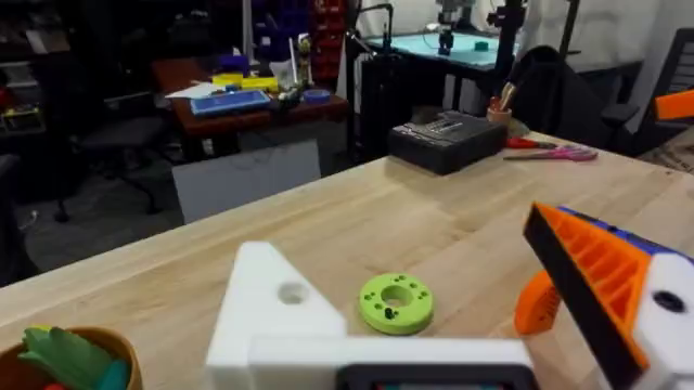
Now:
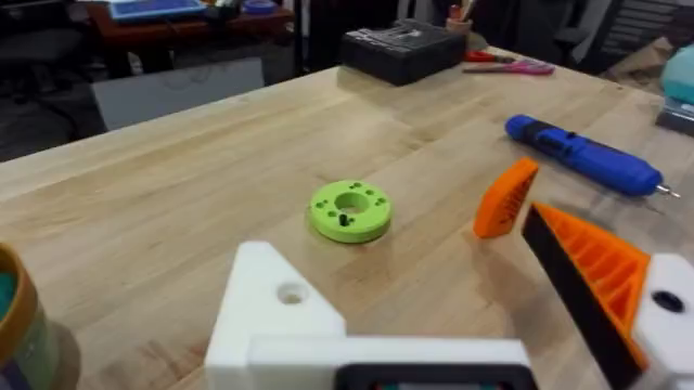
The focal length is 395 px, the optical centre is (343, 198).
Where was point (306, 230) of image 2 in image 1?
[355, 320]
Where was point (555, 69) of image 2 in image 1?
[599, 155]
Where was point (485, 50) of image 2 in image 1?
[526, 136]
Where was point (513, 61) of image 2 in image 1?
[555, 146]
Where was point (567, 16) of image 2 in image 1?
[617, 90]
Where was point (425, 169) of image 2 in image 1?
[467, 260]
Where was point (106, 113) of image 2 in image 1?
[181, 192]
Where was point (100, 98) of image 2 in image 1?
[177, 181]
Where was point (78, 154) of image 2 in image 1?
[166, 244]
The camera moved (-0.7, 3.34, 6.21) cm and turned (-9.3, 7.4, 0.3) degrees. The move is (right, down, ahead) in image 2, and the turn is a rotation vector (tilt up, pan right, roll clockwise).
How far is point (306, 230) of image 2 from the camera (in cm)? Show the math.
In image 1: (355, 320)
Lens distortion: small
With the camera's turn undone = (355, 320) rotated by (9.3, -7.4, -0.3) degrees = (305, 253)
Disparity in y = 253 − 230 = 23 px
Pixels from centre = 253 − 198 = 55 px
Depth = (focal length × move down − pixels from centre × move ahead) / disparity = (395 × 3.34 − 55 × 6.21) / 23 = (1319.3 − 341.55) / 23 = 977.75 / 23 = 42.5 cm
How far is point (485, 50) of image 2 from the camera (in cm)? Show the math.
In image 1: (526, 136)
Lens distortion: small
With the camera's turn undone = (526, 136) rotated by (9.3, -7.4, -0.3) degrees = (472, 72)
Disparity in y = 72 − 50 = 22 px
Pixels from centre = 72 − 198 = -126 px
Depth = (focal length × move down − pixels from centre × move ahead) / disparity = (395 × 3.34 − (-126) × 6.21) / 22 = (1319.3 − (-782.46)) / 22 = 2101.76 / 22 = 95.5 cm
